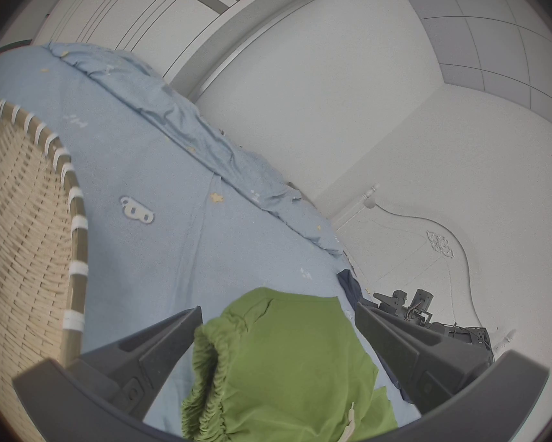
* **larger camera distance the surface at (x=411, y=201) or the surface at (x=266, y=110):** The surface at (x=266, y=110).
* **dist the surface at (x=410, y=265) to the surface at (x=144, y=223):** 1192 mm.
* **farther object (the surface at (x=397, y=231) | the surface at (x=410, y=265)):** The surface at (x=397, y=231).
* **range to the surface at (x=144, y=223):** 174 mm.
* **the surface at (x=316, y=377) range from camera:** 166 mm.
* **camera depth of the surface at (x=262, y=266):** 312 mm.
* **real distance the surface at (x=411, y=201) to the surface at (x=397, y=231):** 262 mm.
